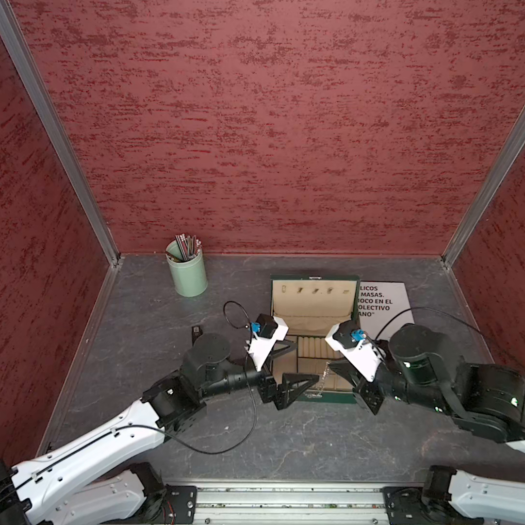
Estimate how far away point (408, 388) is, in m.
0.48
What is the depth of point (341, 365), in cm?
57.9
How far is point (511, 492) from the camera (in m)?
0.56
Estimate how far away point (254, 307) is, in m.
1.11
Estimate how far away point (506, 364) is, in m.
0.99
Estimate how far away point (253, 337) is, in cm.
58.0
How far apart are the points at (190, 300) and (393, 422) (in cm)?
67.6
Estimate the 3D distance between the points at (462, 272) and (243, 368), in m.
0.93
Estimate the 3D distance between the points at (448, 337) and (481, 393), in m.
0.08
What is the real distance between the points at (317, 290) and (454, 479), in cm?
49.1
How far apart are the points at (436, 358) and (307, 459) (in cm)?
52.9
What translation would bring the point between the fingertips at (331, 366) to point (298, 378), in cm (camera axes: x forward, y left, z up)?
-3.8, 6.2, -1.3
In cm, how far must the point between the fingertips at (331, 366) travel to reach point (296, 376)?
7.5
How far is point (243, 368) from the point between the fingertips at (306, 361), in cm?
11.8
